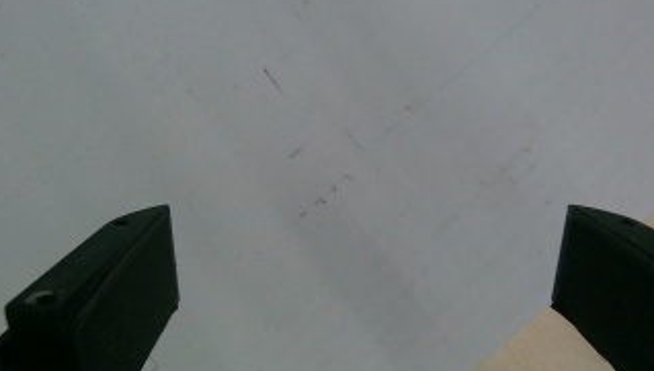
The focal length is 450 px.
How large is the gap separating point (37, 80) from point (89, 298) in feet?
0.681

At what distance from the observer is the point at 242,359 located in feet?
0.714

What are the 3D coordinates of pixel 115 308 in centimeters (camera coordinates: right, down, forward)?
(-3.3, 2.0, 7.0)

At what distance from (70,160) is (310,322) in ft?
0.476

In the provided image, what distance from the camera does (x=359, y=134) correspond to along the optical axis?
0.752 feet

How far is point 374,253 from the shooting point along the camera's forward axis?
224 millimetres

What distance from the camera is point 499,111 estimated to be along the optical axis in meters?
0.233

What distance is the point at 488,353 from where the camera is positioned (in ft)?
0.732

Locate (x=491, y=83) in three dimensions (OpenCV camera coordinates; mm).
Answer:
(85, -53, 234)

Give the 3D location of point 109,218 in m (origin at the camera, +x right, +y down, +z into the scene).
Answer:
(-0.108, 0.016, 0.221)

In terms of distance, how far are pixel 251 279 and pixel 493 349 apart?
0.418 ft

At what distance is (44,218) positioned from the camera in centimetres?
21.9

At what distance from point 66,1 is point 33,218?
0.367ft

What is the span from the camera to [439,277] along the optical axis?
225 mm

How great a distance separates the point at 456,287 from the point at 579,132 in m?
0.104

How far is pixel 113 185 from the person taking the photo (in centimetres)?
22.2

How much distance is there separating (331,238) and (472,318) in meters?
0.082

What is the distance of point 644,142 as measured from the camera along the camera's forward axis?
0.772 ft
